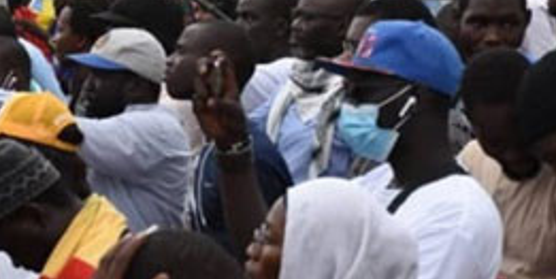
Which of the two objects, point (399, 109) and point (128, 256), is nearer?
point (128, 256)

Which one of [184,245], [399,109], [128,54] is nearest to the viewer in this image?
[184,245]

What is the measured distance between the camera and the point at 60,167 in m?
4.43

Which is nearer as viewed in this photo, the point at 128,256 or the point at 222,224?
the point at 128,256

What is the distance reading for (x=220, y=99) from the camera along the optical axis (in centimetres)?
453

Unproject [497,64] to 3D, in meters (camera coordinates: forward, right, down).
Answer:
(4.57, 0.56, -0.19)

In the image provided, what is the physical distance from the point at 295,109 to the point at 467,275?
2.07m

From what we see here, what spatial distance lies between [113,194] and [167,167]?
20 centimetres

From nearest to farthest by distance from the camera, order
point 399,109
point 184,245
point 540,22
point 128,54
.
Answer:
1. point 184,245
2. point 399,109
3. point 128,54
4. point 540,22

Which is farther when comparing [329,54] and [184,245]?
[329,54]

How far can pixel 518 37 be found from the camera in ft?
20.1

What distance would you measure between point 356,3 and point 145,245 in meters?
3.68

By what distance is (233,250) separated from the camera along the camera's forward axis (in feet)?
15.8

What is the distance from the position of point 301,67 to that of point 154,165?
976 millimetres

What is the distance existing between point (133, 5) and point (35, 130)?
8.50ft

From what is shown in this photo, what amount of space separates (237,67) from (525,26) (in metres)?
1.02

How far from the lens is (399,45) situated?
14.6 feet

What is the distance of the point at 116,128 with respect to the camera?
5179mm

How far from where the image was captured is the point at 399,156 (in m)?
4.34

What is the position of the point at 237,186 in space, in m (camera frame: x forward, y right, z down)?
(4.63, -0.11, 0.12)

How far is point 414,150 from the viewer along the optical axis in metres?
4.32

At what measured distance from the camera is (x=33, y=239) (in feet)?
12.9

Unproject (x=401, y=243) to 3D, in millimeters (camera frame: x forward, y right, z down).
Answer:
(3342, 232, 197)
